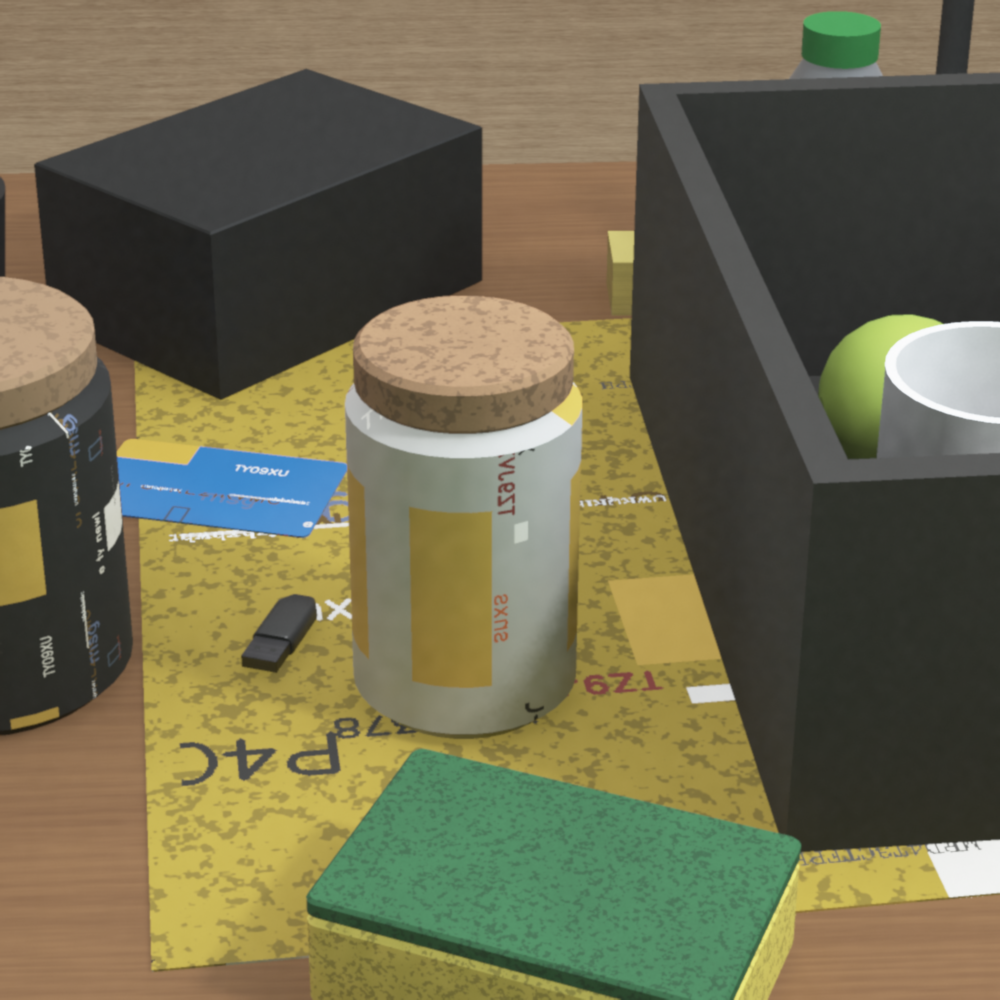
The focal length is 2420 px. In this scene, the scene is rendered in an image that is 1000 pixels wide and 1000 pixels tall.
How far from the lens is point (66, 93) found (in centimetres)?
344.5

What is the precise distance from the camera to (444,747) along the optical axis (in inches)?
28.64

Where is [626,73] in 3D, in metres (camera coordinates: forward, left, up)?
(3.526, -0.185, 0.623)

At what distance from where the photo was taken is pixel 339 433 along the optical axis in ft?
2.96

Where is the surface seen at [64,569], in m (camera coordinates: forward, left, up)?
(0.711, 0.128, -0.020)

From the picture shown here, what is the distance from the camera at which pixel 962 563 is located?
0.64 m

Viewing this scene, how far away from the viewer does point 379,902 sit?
1.998ft

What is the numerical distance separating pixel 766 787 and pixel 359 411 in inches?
6.36

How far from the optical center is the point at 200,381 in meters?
0.93

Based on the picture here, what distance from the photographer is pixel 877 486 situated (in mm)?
626

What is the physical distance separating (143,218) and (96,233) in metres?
0.03

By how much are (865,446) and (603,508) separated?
0.10 m

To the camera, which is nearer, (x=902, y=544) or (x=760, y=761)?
(x=902, y=544)

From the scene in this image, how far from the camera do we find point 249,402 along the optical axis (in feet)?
3.03

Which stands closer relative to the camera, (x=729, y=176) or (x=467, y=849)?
(x=467, y=849)

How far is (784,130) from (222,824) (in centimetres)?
35.0

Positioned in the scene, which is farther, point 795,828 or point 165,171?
point 165,171
